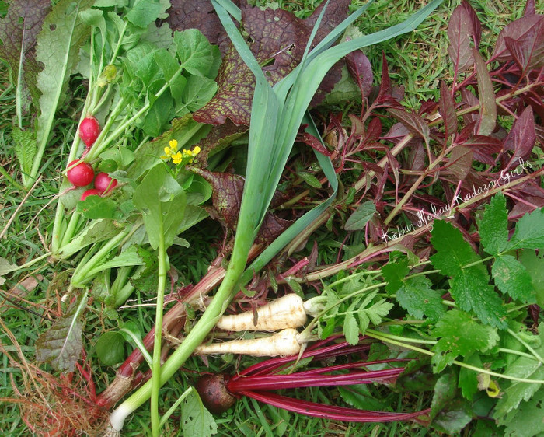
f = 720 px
<question>Determine the distance from the white parsnip root at pixel <257, 345> to pixel <49, 305>. Answer in centimetres. Just the number.</question>
<answer>24.4</answer>
<question>Camera distance of the green leaf with visible veins at pixel <466, 277>? Answer in centimetres. Just the number.</question>
<answer>72.5</answer>
<question>Judging from the image, how far is the radish bunch at pixel <85, 169> from pixel <47, 352>? Answer in centimetres. Just the number.</question>
<answer>20.7</answer>
<question>Find the depth of the white parsnip root at pixel <257, 345>. Answer in centimetres. Just the number.</question>
<answer>80.4</answer>
<question>What's the straight distance from pixel <398, 185> over to the red beet stem at pixel <327, 409>? Answer in centimetres. Just the number.</question>
<answer>25.9</answer>
<question>the red beet stem at pixel <327, 409> further than 40 cm from cam</question>
<answer>yes</answer>
